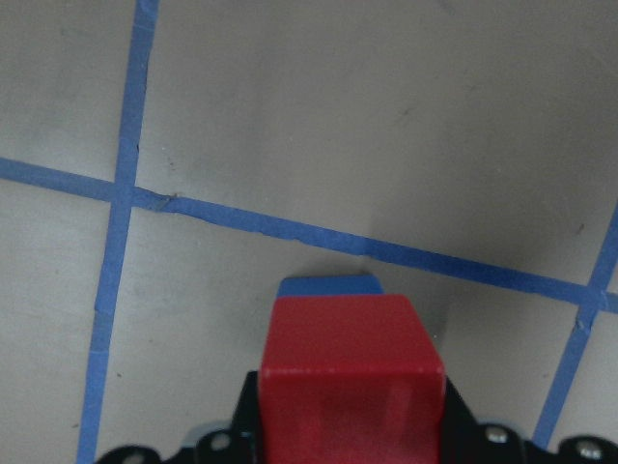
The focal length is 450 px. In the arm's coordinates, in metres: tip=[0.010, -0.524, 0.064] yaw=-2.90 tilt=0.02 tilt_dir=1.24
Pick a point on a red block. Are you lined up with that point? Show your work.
Red block: at (352, 384)
Going straight down, the gripper lands at: (344, 393)
Gap right in the picture ≈ 0.001 m
Gap up in the picture ≈ 0.016 m
Picture right, in the arm's axes = (cos(yaw), sin(yaw)) = (cos(-2.90), sin(-2.90)) = (-0.971, -0.239)
Picture up, in the arm's axes = (-sin(yaw), cos(yaw)) = (0.239, -0.971)
Move = gap right × picture right + gap up × picture up = 0.001 × (-0.971, -0.239) + 0.016 × (0.239, -0.971) = (0.003, -0.016) m
Goal = tip + move = (0.010, -0.524) + (0.003, -0.016) = (0.013, -0.540) m
Length of the move = √(0.003² + (-0.016)²) = 0.016 m
Lined up (within 0.02 m)? 0.016 < 0.02, so yes
